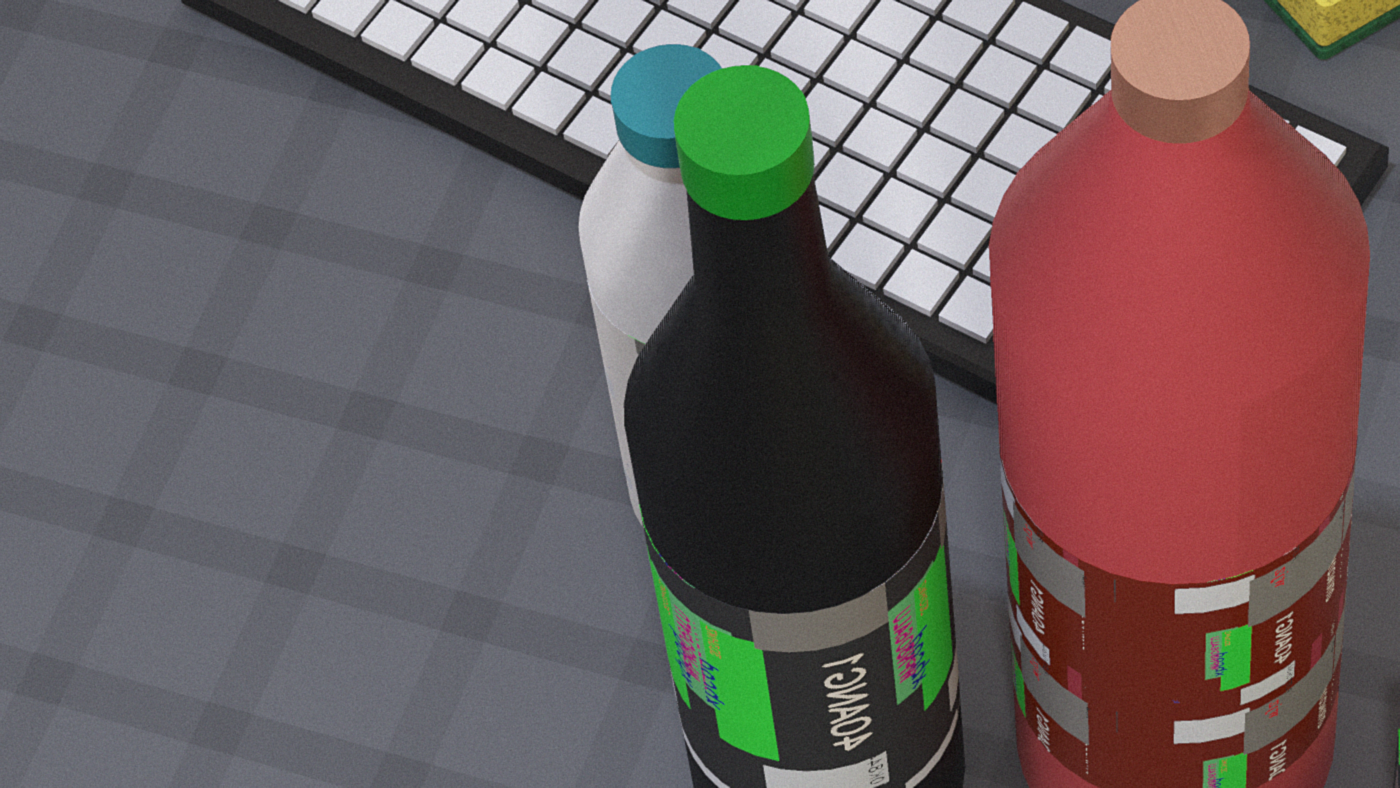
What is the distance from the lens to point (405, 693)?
1.23 meters

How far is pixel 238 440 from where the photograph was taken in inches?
50.31

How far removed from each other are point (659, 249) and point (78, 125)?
29.4cm

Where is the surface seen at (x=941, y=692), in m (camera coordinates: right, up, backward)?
(0.063, -0.078, -1.131)

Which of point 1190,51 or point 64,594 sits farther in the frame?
point 64,594

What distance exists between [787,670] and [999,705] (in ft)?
0.47

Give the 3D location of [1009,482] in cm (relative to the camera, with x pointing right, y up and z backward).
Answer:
(7.6, -2.2, -106.4)

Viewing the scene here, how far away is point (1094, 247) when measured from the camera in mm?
969

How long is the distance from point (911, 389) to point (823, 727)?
0.12 m

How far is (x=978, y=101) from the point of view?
1300mm

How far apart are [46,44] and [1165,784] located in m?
0.46

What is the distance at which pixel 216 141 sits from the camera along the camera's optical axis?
1.34 metres

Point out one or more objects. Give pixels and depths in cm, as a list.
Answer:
- bottle (791,479): 101.6 cm

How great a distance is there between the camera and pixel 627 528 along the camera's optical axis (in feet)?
4.10

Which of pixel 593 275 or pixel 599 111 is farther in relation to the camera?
pixel 599 111

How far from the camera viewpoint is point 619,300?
1.14m

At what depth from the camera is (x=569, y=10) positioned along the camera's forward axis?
133.3cm

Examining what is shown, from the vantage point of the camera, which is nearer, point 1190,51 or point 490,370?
point 1190,51
